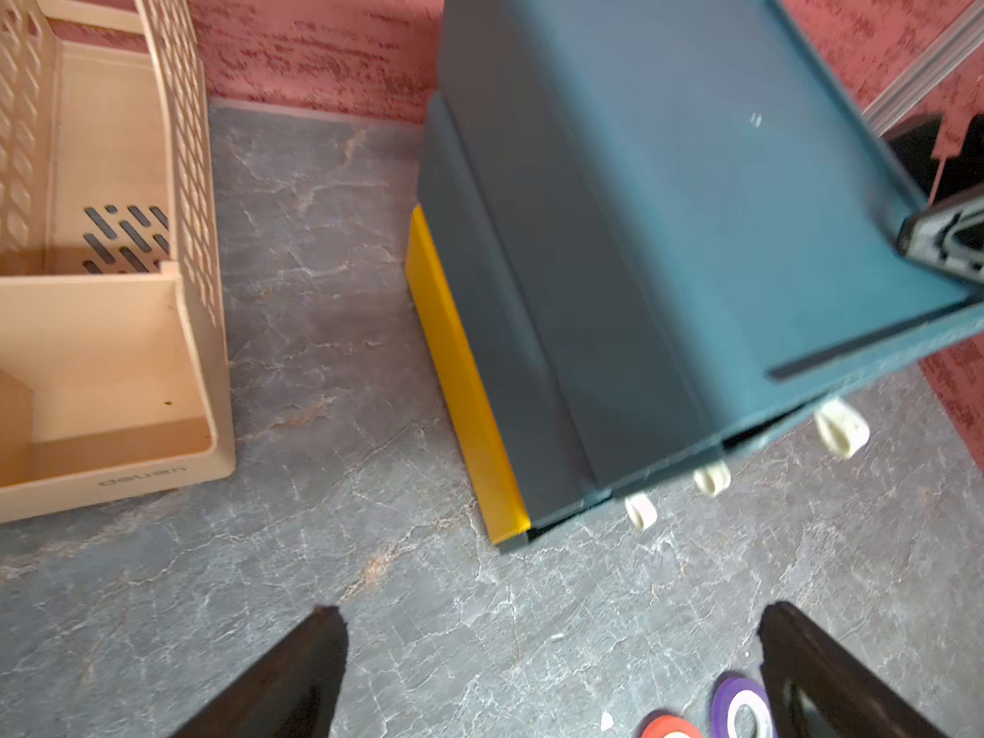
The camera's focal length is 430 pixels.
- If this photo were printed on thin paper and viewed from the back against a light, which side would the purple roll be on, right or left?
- Left.
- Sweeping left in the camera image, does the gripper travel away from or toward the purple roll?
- Away from.
